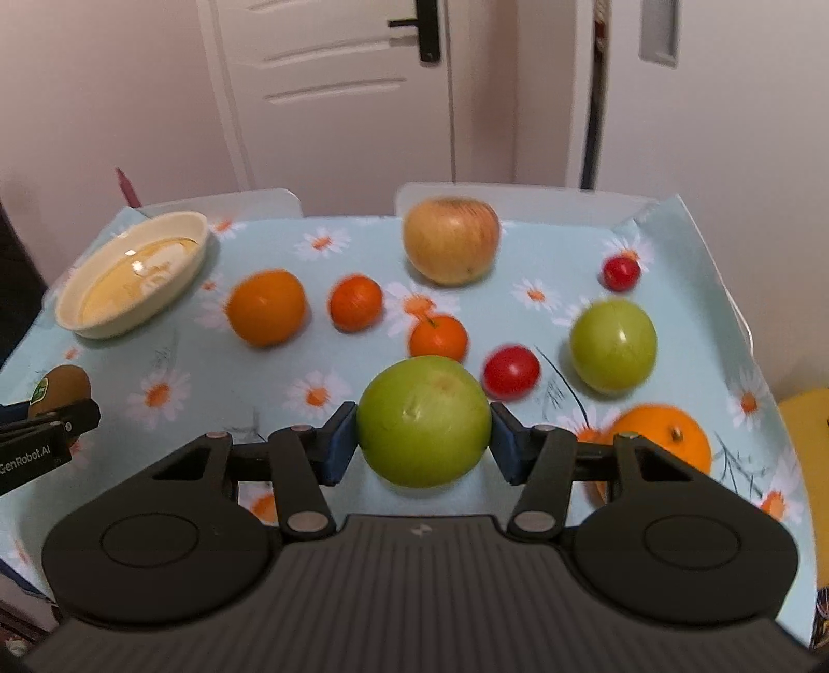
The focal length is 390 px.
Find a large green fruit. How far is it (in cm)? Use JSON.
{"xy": [424, 419], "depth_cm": 11.2}
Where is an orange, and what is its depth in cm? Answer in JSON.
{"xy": [266, 307], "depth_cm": 24.0}
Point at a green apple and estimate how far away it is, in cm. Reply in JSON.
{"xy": [614, 335], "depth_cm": 19.0}
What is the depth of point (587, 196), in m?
0.332
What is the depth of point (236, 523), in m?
0.052
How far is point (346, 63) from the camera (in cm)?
100.2
